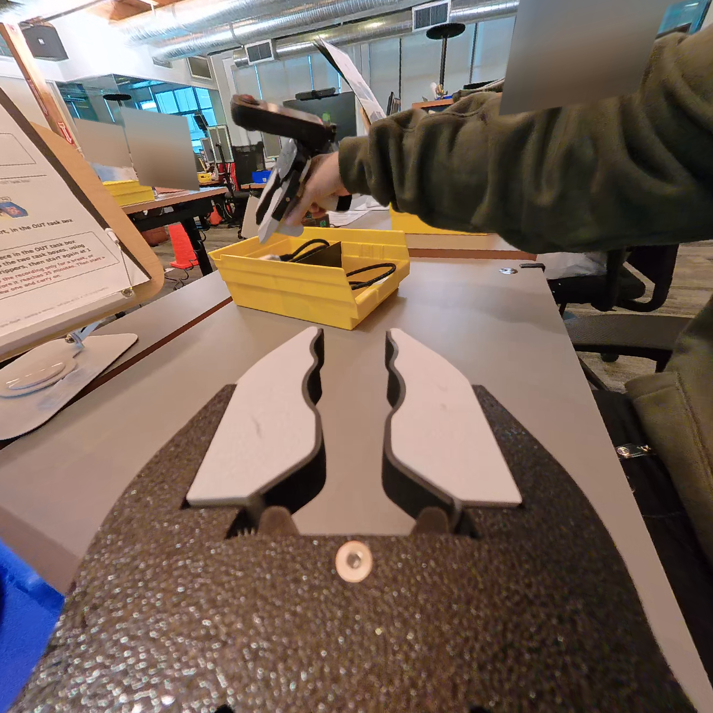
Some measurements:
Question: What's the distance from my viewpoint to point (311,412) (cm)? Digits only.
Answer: 8.3

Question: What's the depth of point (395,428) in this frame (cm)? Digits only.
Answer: 7.8

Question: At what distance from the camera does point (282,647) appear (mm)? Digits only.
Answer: 41

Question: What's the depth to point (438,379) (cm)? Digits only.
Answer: 9.5

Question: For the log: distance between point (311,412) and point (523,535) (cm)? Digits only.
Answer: 5.4

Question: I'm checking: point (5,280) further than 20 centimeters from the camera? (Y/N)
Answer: Y.

